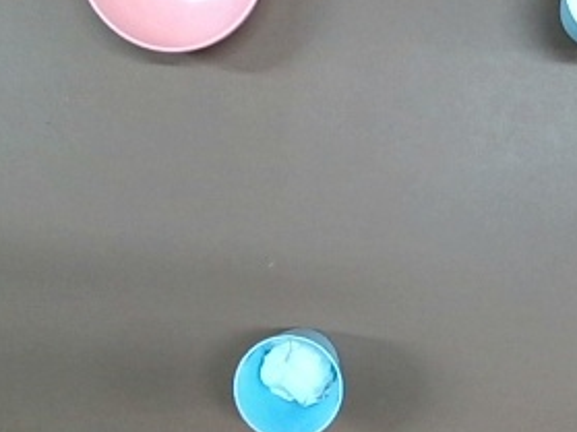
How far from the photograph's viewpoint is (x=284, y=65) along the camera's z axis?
0.627 metres

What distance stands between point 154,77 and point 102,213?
0.373 ft

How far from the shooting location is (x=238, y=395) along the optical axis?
1.958 ft

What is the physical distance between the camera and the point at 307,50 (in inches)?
24.54

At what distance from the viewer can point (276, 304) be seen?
64.1 centimetres

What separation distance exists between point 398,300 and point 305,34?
0.712 ft

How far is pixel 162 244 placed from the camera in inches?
25.71

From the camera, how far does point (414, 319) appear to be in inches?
24.51

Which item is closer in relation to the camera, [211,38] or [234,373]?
[211,38]

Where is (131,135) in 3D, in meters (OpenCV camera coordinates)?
(-0.118, -0.061, 0.651)

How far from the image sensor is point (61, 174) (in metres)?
0.663

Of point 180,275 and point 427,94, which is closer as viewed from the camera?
point 427,94

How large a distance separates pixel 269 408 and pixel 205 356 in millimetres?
76

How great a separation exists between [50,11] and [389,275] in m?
0.329

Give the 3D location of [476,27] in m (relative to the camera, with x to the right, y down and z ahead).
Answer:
(0.143, -0.143, 0.600)

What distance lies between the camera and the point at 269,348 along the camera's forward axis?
0.618m

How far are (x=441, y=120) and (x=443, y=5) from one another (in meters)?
0.087

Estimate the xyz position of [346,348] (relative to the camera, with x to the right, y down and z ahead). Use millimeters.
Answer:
(46, 105, 633)

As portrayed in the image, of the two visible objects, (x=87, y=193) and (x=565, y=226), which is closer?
(x=565, y=226)

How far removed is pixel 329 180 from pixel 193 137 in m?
0.110

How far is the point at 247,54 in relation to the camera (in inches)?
24.87
